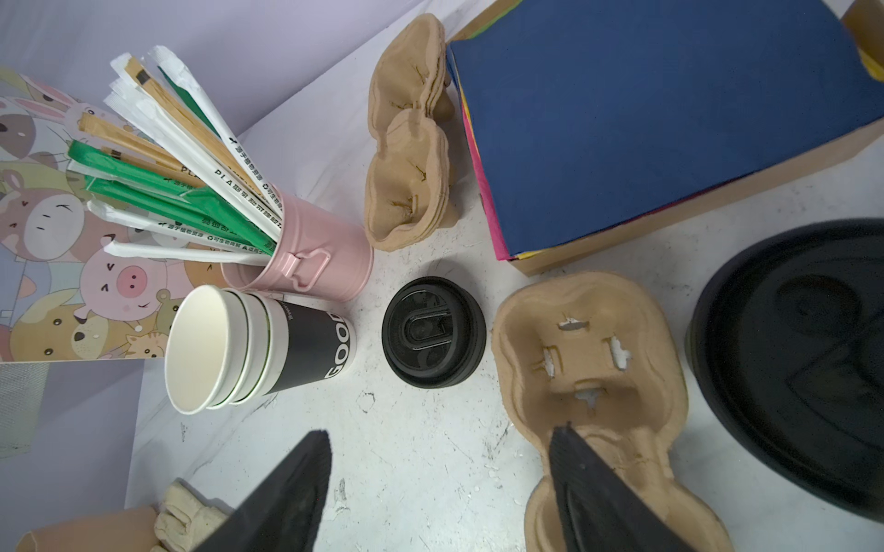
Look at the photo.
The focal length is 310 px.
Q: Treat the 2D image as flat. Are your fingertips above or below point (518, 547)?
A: In the 2D image, the fingertips are above point (518, 547).
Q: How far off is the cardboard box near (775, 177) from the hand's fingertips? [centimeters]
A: About 23.8 cm from the cardboard box near (775, 177).
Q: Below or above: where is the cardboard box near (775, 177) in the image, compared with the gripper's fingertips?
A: In the image, the cardboard box near (775, 177) is above the gripper's fingertips.
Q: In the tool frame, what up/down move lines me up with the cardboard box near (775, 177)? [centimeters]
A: It's 5.2 cm up.
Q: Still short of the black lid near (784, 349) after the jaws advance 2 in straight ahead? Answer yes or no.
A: no
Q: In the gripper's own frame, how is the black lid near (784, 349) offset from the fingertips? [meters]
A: Move 0.113 m to the right, 0.021 m up and 0.018 m forward.
